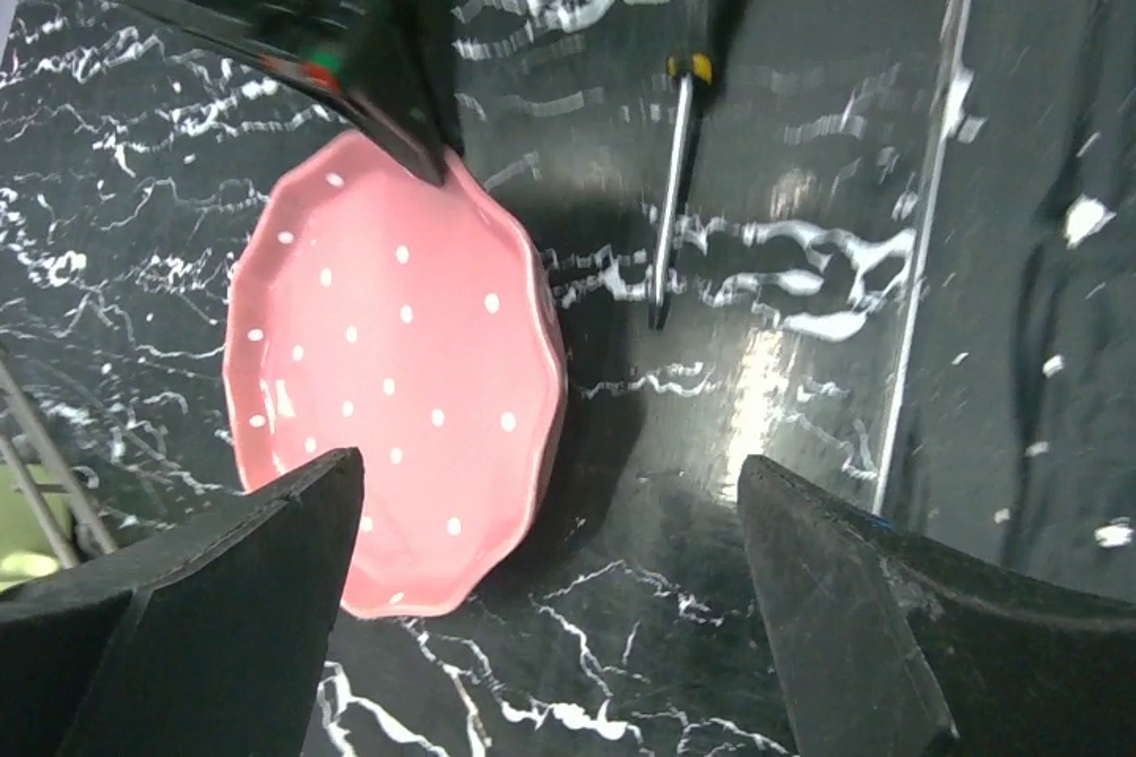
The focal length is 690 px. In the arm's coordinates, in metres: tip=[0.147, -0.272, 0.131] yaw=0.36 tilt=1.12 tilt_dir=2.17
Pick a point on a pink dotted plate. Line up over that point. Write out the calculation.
Pink dotted plate: at (392, 358)
Where the gripper would land: (690, 487)
Gap right in the picture ~ -0.120 m
Gap up in the picture ~ 0.056 m
Picture right, in the arm's axes = (cos(yaw), sin(yaw)) = (cos(0.36), sin(0.36)) = (0.936, 0.352)
Picture up, in the arm's axes = (-sin(yaw), cos(yaw)) = (-0.352, 0.936)
Move = gap right * picture right + gap up * picture up = -0.120 * (0.936, 0.352) + 0.056 * (-0.352, 0.936) = (-0.132, 0.010) m
Target = tip + move = (0.147, -0.272) + (-0.132, 0.010) = (0.015, -0.262) m
Length of the move = sqrt((-0.132)**2 + 0.010**2) = 0.132 m
Lined up before the move (within 0.02 m)? 0.132 >= 0.02, so no
